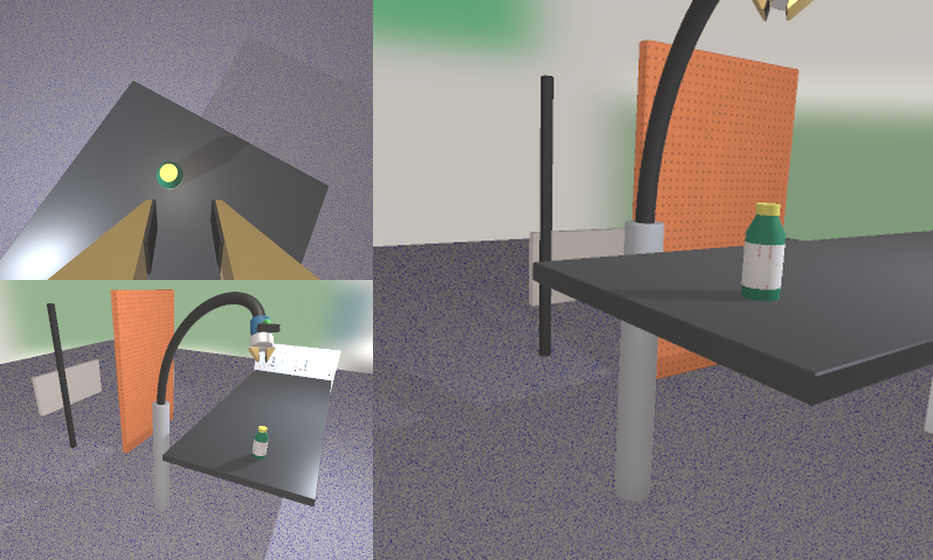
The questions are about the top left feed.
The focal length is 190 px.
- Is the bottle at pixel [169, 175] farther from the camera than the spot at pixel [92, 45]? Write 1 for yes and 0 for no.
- 0
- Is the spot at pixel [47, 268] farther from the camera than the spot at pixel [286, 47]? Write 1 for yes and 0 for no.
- 0
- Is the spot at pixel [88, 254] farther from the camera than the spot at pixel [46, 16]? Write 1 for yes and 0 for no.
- 0
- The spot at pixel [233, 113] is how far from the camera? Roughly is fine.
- 1.2 m
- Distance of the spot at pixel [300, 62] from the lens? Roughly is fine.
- 1.3 m
